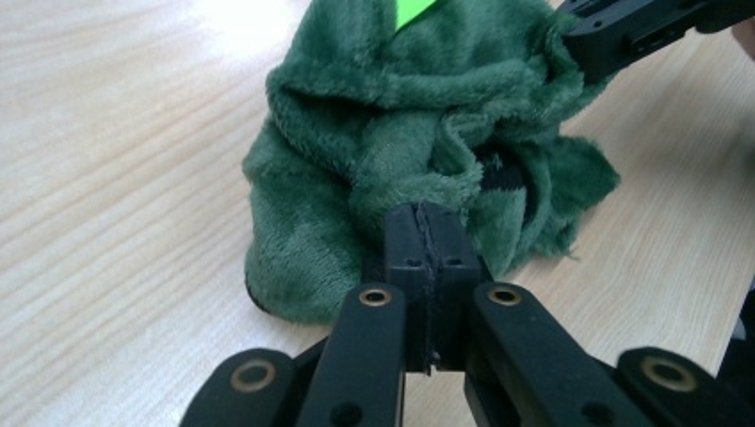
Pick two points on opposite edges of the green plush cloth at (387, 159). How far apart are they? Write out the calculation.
True size: about 15.7 cm
Edge pixels: (242, 164), (602, 153)
Apparent size = sqrt((602 - 242)^2 + (164 - 153)^2) = 360 px
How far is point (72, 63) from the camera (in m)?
0.198
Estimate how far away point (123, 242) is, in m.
0.159
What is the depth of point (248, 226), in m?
0.171
